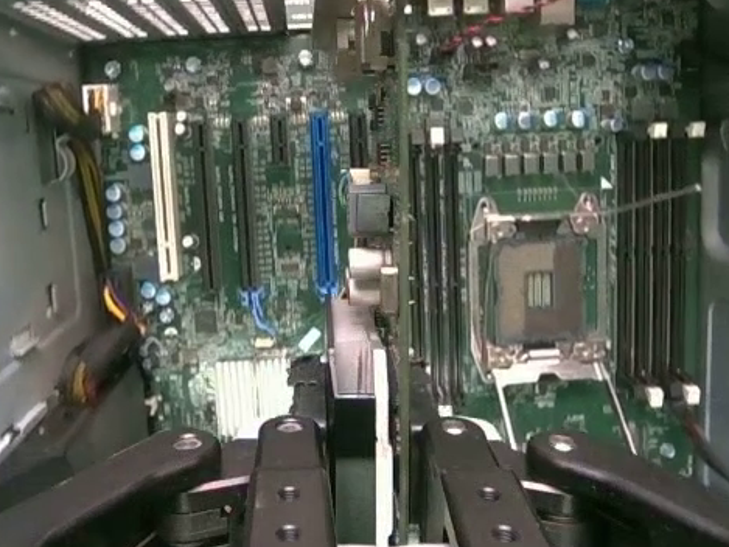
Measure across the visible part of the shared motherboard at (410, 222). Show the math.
Physical size ≈ 31.6 cm
Edge pixels: (110, 220), (694, 224)
Size in pixels = √((694 - 110)² + (224 - 220)²) = 584 px
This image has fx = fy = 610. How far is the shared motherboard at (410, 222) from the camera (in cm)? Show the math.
Depth = focal length × physical size / size in pixels = 610 × 31.6 / 584 = 33.0 cm
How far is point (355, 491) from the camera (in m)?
0.117
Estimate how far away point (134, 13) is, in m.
0.250
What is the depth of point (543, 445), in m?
0.100
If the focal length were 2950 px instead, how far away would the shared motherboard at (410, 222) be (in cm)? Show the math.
Depth = focal length × physical size / size in pixels = 2950 × 31.6 / 584 = 159.6 cm
